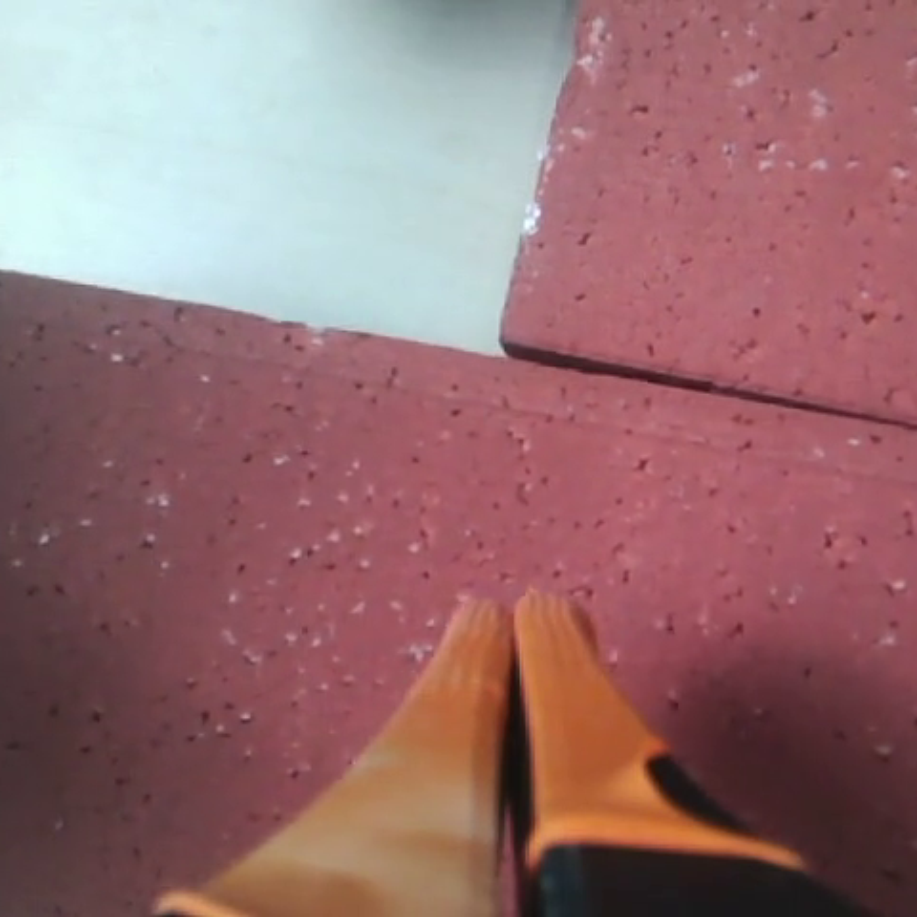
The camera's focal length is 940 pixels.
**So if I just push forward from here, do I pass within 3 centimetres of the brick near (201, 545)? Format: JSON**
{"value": false}

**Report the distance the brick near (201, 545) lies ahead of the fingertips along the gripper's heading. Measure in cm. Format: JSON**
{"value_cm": 4.4}

